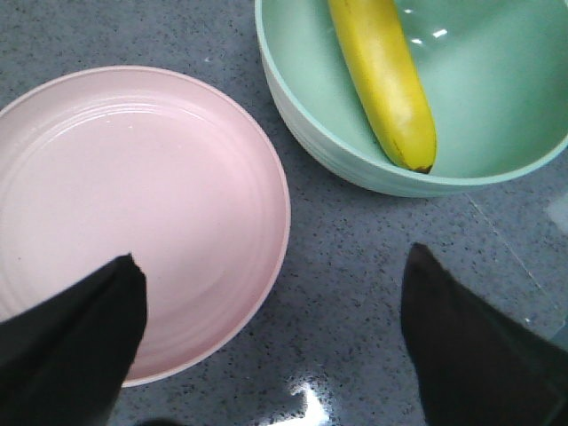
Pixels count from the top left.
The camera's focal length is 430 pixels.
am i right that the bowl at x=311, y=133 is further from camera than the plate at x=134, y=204 Nope
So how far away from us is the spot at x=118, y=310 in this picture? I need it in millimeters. 94 millimeters
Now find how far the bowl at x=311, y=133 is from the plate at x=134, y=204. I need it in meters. 0.131 meters
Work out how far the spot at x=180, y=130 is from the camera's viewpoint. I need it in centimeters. 30.1 centimeters
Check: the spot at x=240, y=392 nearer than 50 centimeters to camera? Yep
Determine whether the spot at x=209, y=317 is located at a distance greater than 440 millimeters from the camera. Nope
